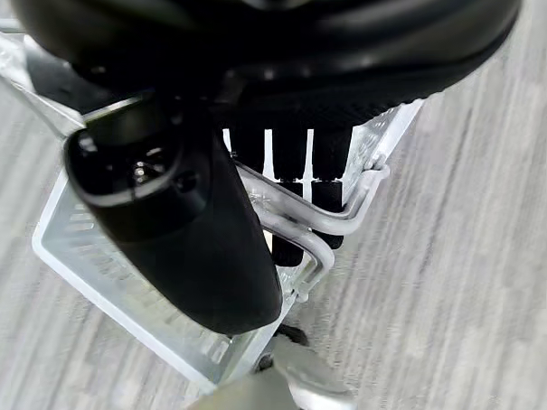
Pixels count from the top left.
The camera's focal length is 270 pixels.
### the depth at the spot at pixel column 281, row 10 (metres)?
0.047

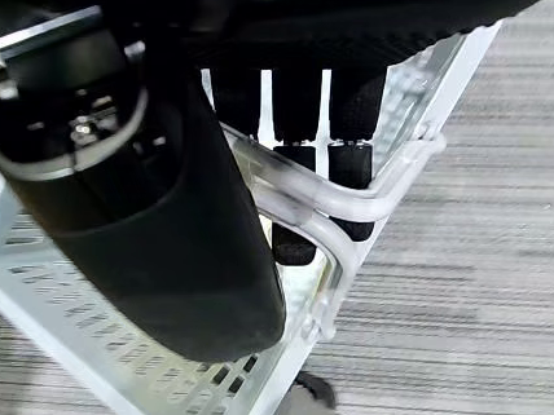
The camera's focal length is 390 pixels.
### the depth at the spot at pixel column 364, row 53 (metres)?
0.071

